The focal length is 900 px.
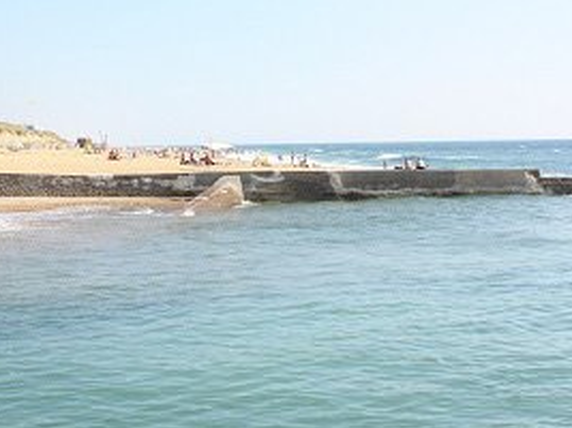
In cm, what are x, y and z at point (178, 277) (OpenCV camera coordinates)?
(-220, 129, 1842)

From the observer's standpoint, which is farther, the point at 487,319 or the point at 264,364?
the point at 487,319

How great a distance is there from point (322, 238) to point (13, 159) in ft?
92.9

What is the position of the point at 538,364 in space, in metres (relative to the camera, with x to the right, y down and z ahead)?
(3.00, 1.79, 11.16)

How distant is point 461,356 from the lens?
454 inches

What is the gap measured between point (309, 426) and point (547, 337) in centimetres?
528

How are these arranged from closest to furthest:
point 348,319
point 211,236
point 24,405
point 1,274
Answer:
point 24,405 < point 348,319 < point 1,274 < point 211,236

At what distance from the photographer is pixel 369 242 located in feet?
83.5

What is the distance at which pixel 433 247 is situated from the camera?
24.4 metres

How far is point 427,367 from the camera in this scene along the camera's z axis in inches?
431

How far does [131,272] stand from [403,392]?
404 inches

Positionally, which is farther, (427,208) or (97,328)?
(427,208)

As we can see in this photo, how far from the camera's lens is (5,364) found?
11.1 m

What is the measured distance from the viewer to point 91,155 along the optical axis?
60.0 metres

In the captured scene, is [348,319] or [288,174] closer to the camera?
[348,319]

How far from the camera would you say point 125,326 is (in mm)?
13411

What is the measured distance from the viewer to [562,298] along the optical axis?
16.1m

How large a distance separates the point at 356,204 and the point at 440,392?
1224 inches

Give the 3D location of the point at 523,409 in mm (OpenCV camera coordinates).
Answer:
(2339, 1928, 9278)

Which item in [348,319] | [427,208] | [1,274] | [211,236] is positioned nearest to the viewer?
[348,319]

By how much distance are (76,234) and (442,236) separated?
11.0m

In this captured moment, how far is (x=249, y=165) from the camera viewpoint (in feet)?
181

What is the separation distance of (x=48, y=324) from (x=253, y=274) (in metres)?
6.07
